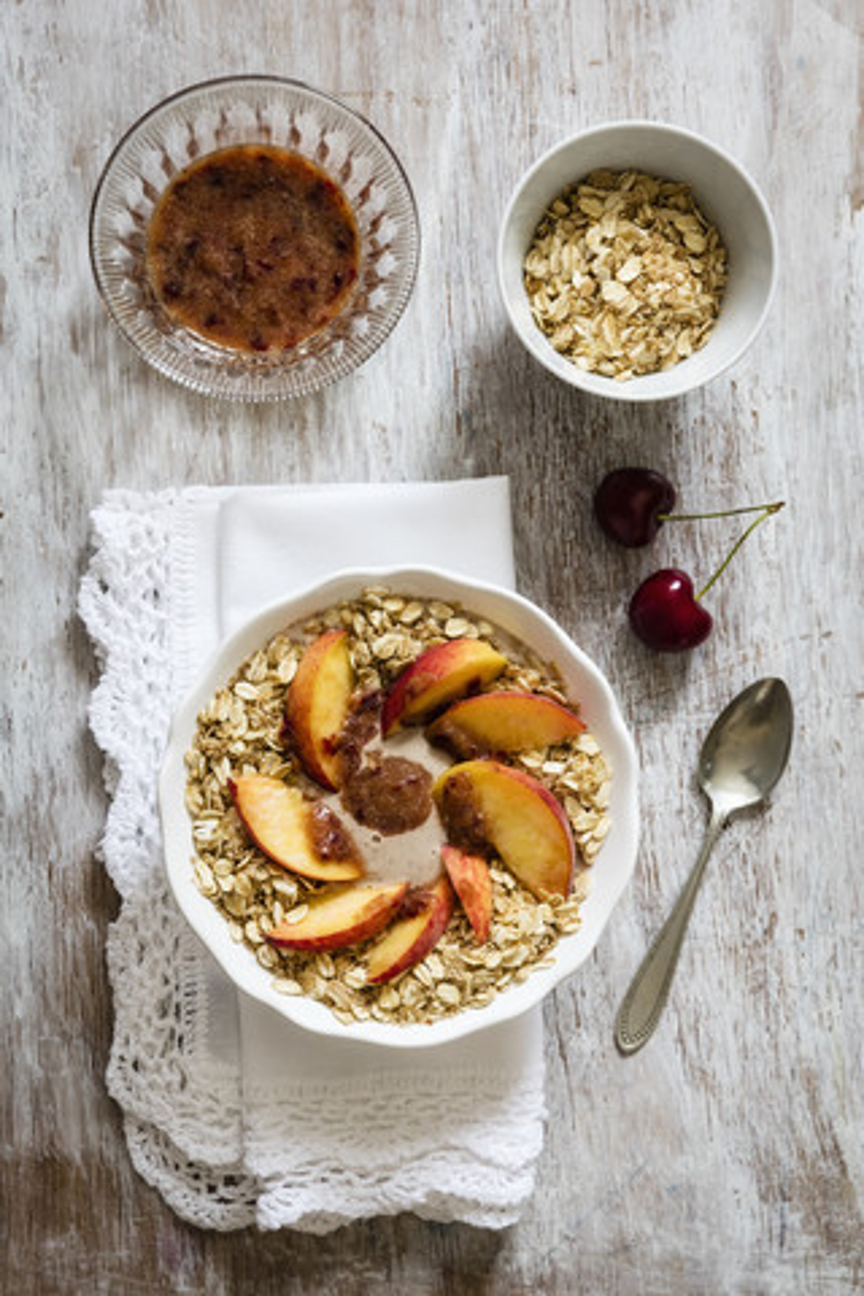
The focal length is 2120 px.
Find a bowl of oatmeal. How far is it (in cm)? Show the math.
Location: (398, 805)
Opposite edges: (187, 919), (614, 697)
Span in pixels = sqrt((614 - 187)**2 + (919 - 697)**2) = 481 px
True span ~ 15.7 cm
Distance = focal length * true span / span in pixels = 2120 * 15.7 / 481 = 69.2 cm
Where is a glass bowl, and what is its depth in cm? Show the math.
Location: (228, 130)
Opposite edges: (114, 152), (400, 314)
Span in pixels = sqrt((400 - 114)**2 + (314 - 152)**2) = 329 px
True span ~ 11.5 cm
Distance = focal length * true span / span in pixels = 2120 * 11.5 / 329 = 74.1 cm
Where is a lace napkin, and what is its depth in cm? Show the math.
Location: (174, 997)
Opposite edges: (217, 490), (325, 1229)
Span in pixels = sqrt((325 - 217)**2 + (1229 - 490)**2) = 747 px
True span ~ 25.9 cm
Distance = focal length * true span / span in pixels = 2120 * 25.9 / 747 = 73.5 cm
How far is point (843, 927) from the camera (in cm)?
76.6
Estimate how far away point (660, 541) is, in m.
0.763
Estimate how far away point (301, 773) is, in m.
0.702
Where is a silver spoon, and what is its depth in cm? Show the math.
Location: (727, 792)
Opposite edges: (625, 1051), (773, 681)
Span in pixels = sqrt((773 - 625)**2 + (1051 - 681)**2) = 399 px
True span ~ 14.2 cm
Distance = focal length * true span / span in pixels = 2120 * 14.2 / 399 = 75.4 cm
